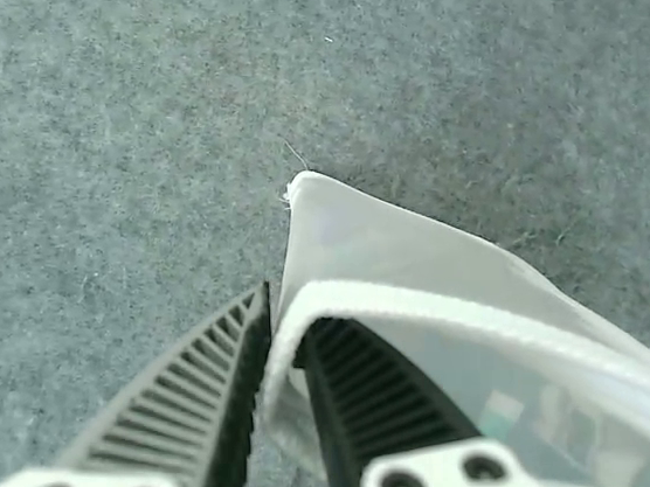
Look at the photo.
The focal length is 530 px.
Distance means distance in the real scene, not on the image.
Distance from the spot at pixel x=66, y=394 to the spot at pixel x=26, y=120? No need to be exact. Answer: 14 cm
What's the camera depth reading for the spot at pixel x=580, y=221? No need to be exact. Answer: 33 cm
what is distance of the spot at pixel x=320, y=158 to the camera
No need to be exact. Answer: 30 cm
